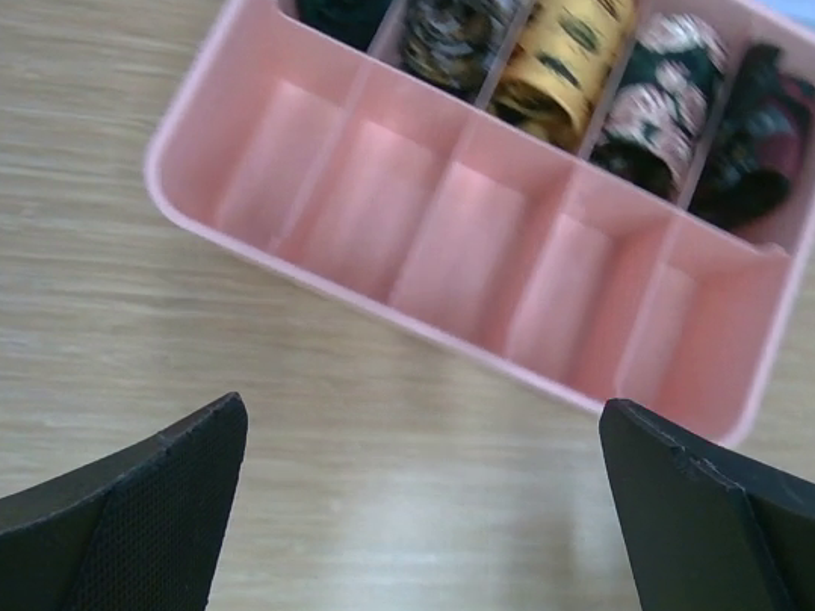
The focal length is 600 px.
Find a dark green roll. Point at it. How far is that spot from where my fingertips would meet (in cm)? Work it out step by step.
Where the fingertips would meet: pixel (427, 413), depth ≈ 14.9 cm
Dark green roll: pixel (343, 5), depth ≈ 30.8 cm
Forward = object depth − fingertip depth = 30.8 − 14.9 = 15.9 cm
Right of the fingertips ≈ -4.8 cm
Down from the fingertips ≈ -19.3 cm
Straight-line distance = √(forward² + right² + down²) = √(15.9² + (-4.8)² + (-19.3)²) = 25.5 cm
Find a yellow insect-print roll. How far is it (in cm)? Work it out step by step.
Position in the image: (569, 46)
Edges: (523, 32), (608, 71)
Size in the image = √((608 − 523)² + (71 − 32)²) = 94 px
True size ≈ 4.8 cm
Depth = focal length × true size / size in the image = 600 × 4.8 / 94 = 30.6 cm
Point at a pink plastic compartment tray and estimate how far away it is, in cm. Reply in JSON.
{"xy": [365, 185], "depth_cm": 35.3}
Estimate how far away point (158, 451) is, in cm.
10.8
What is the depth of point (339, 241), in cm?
34.8
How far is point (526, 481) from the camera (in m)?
0.35
